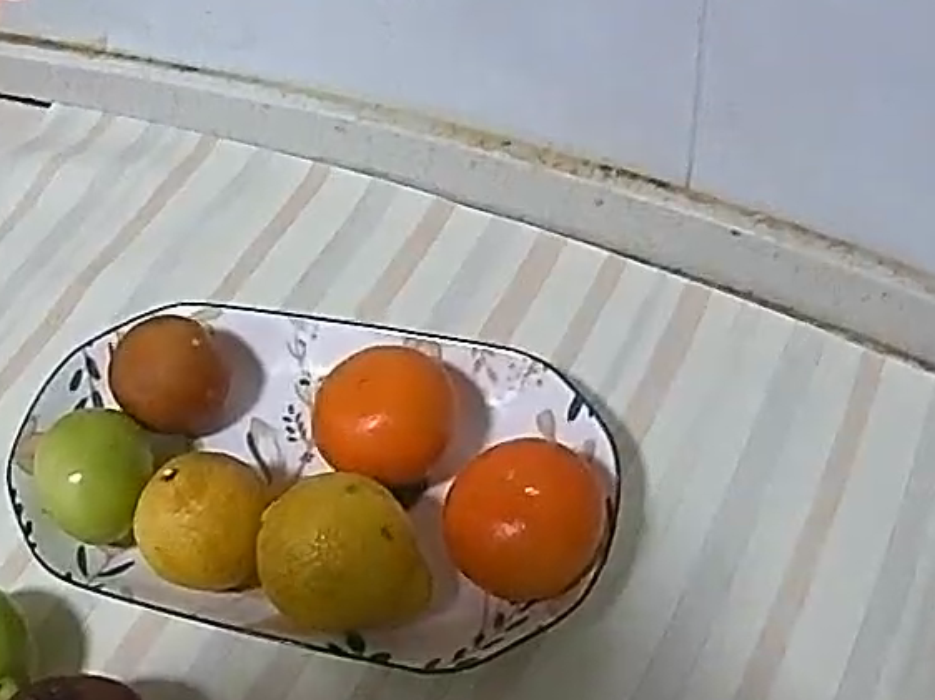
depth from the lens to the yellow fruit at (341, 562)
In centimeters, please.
Estimated at 36.5 centimeters.
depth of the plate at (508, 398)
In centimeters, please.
Estimated at 43.9 centimeters.
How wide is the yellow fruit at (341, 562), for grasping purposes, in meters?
0.058 meters wide.
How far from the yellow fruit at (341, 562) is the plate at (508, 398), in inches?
Estimated: 4.8 inches.
